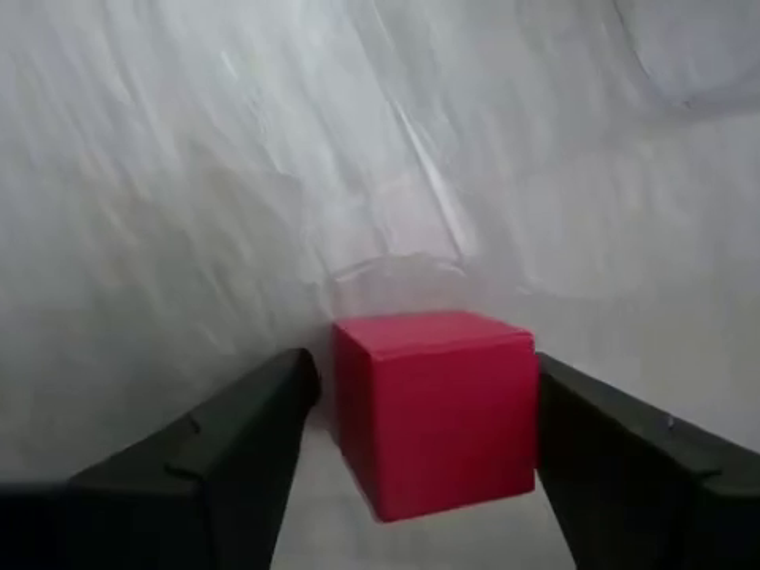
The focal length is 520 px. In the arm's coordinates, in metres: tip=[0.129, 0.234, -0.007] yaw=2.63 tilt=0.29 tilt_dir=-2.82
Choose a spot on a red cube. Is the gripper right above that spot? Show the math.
Red cube: at (433, 414)
Spot straight below the gripper: (419, 373)
Error right in the image ~ -0.004 m
Error up in the image ~ 0.001 m
Image right, in the arm's axes = (cos(yaw), sin(yaw)) = (cos(2.63), sin(2.63)) = (-0.872, 0.490)
Image up, in the arm's axes = (-sin(yaw), cos(yaw)) = (-0.490, -0.872)
Move = error right * image right + error up * image up = -0.004 * (-0.872, 0.490) + 0.001 * (-0.490, -0.872) = (0.003, -0.003) m
Target = tip + move = (0.129, 0.234) + (0.003, -0.003) = (0.132, 0.231) m
Distance to move = sqrt(0.003**2 + (-0.003)**2) = 0.004 m
Lined up (within 0.02 m)? 0.004 < 0.02, so yes
